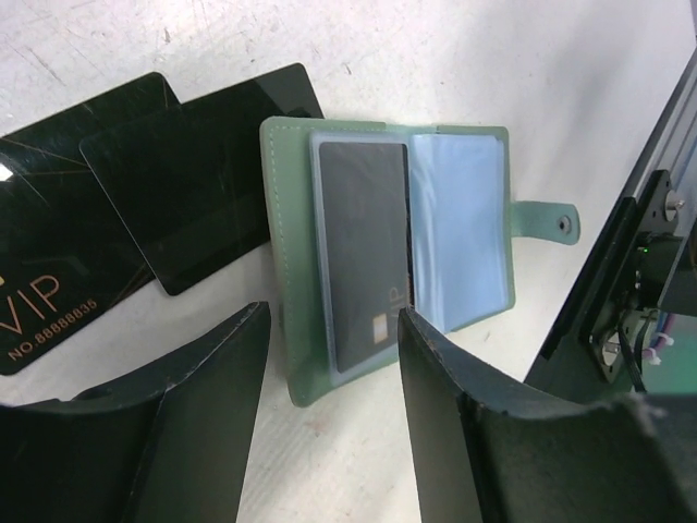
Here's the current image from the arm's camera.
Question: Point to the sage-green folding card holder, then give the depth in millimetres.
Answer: [457, 229], 210 mm

